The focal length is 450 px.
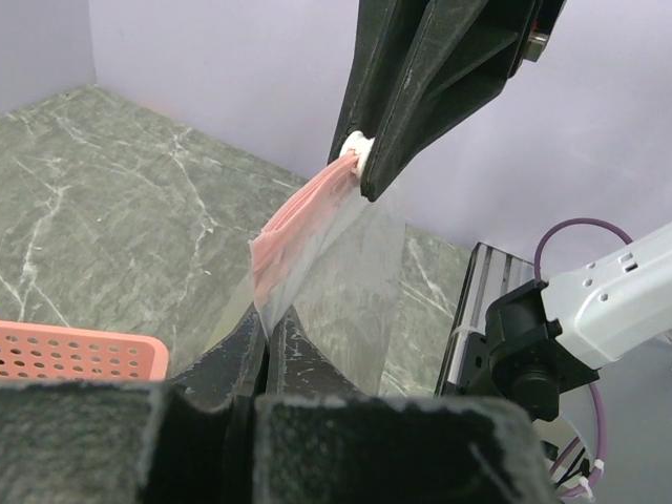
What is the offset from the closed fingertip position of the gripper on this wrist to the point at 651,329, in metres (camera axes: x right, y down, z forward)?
(0.237, 0.035, 0.183)

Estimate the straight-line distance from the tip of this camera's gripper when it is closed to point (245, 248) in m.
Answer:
0.422

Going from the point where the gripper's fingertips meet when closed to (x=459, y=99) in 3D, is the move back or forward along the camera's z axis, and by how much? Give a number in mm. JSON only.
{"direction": "forward", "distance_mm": 33}

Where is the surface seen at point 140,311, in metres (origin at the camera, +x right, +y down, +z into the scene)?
(-0.202, 0.061, 0.448)

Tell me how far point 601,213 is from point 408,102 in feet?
1.863

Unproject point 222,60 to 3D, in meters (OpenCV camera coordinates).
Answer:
(-0.173, -0.289, 0.670)

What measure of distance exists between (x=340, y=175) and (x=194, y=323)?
0.354 metres

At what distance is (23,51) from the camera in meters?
0.626

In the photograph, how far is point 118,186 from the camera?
580 mm

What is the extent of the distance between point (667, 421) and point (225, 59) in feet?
2.386

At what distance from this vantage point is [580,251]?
2.142ft

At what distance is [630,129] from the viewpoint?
55.3 centimetres

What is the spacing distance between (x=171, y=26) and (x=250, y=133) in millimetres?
197

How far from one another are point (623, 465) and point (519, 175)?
351 mm

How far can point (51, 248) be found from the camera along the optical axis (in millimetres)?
477

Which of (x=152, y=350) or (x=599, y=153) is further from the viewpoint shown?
(x=599, y=153)

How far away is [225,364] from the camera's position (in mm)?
87

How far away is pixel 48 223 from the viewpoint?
0.501 metres

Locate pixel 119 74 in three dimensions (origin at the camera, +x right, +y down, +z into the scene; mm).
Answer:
(-376, -308, 751)

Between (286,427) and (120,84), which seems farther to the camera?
(120,84)

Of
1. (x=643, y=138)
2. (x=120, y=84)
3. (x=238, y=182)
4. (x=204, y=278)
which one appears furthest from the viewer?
(x=120, y=84)

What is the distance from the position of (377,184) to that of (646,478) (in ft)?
1.596

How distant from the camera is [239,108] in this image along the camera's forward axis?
2.313 feet

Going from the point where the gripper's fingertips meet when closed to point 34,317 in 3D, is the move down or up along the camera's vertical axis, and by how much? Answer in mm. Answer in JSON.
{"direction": "down", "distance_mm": 45}

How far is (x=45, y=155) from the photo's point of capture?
1.925 feet

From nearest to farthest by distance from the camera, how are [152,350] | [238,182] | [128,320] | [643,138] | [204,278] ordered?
[152,350] → [128,320] → [204,278] → [643,138] → [238,182]

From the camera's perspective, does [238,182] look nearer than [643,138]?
No
